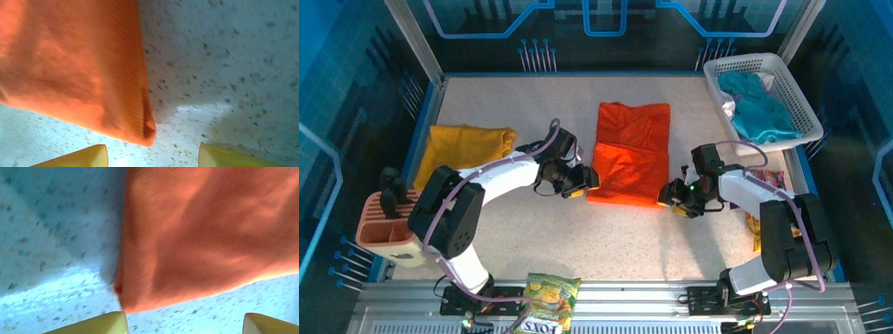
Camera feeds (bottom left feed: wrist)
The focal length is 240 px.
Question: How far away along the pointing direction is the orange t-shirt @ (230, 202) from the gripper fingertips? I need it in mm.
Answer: 63 mm

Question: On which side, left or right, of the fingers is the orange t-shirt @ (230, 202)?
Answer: right

